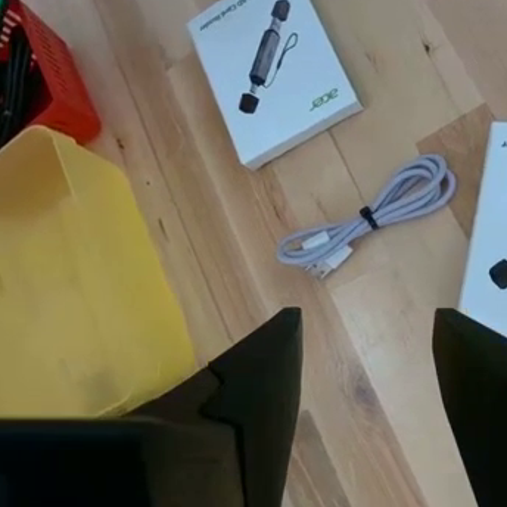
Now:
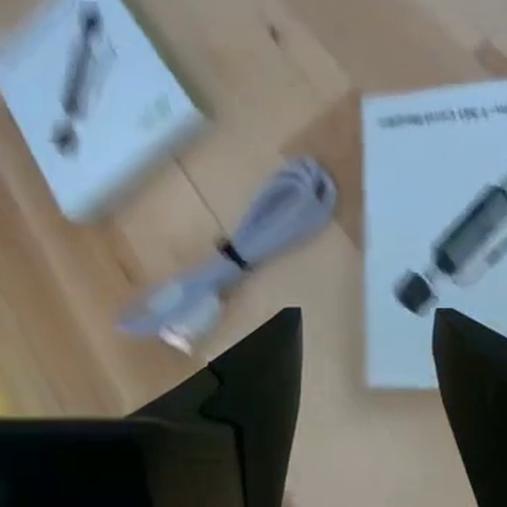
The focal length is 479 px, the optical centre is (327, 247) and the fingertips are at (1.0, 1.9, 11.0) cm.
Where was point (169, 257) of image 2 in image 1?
[314, 206]
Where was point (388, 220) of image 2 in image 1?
[494, 219]
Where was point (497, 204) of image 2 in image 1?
out of view
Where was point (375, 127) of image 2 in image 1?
[498, 145]
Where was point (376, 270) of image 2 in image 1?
[475, 254]
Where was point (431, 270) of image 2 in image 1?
out of view
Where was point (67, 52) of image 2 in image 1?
[261, 35]
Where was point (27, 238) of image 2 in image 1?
[199, 167]
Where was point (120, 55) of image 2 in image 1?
[299, 41]
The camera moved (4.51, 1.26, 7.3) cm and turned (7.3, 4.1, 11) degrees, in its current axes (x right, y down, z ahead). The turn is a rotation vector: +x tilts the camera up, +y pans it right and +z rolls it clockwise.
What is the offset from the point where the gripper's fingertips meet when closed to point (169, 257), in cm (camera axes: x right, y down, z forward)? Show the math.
Same point in image 1: (314, 206)
Lens distortion: small
Corrected for the turn = (314, 206) rotated by (-7.3, -4.1, -11) degrees = (278, 273)
Disparity in x = 278 - 169 = 109 px
Pixels from centre = 278 - 327 = -49 px
Depth = (focal length * move right - pixels from centre * move ahead) / disparity = (479 * 4.51 - (-49) * 7.3) / 109 = (2160.29 - (-357.7)) / 109 = 2517.99 / 109 = 23.1 cm
Right of the camera = (x - centre x) * depth / focal length = (169 - 327) * 23.1 / 479 = -7.6 cm
Down from the camera = (y - centre y) * depth / focal length = (257 - 247) * 23.1 / 479 = 0.5 cm
Offset = (right, down, depth) - fingertips = (-7.6, 0.5, 23.1) - (1.0, 1.9, 11.0) = (-8.6, -1.4, 12.1) cm
Between the fingers? no
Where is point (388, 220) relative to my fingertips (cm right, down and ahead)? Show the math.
Same point in image 1: (494, 219)
Lens distortion: small
Corrected for the turn = (494, 219) rotated by (-7.3, -4.1, -11) degrees = (454, 252)
Disparity in x = 454 - 388 = 66 px
Pixels from centre = 454 - 327 = 127 px
Depth = (focal length * move right - pixels from centre * move ahead) / disparity = (479 * 4.51 - 127 * 7.3) / 66 = (2160.29 - 927.1) / 66 = 1233.19 / 66 = 18.7 cm
Right of the camera = (x - centre x) * depth / focal length = (388 - 327) * 18.7 / 479 = 2.4 cm
Down from the camera = (y - centre y) * depth / focal length = (220 - 247) * 18.7 / 479 = -1.1 cm
Offset = (right, down, depth) - fingertips = (2.4, -1.1, 18.7) - (1.0, 1.9, 11.0) = (1.4, -3.0, 7.7) cm
Between the fingers? no
